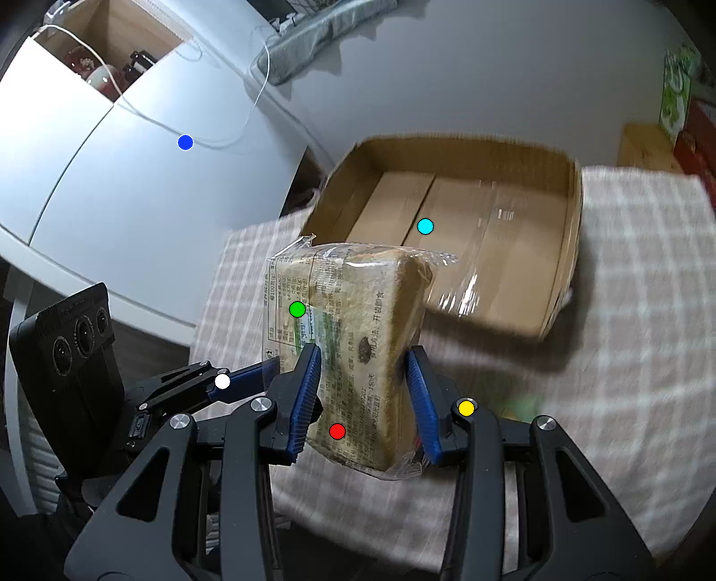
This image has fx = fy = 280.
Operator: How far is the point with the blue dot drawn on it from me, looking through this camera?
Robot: The depth is 44.9 centimeters.
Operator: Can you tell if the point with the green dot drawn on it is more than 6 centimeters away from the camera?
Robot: yes
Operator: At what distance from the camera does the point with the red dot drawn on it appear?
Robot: About 12.0 centimeters.
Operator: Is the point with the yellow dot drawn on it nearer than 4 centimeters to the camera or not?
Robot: no
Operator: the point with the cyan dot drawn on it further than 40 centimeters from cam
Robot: no
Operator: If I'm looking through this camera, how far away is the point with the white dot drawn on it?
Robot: 14.3 centimeters.
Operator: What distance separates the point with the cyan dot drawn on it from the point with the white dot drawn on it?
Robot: roughly 24.4 centimeters
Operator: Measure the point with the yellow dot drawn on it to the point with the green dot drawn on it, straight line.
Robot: My estimate is 9.5 centimeters.
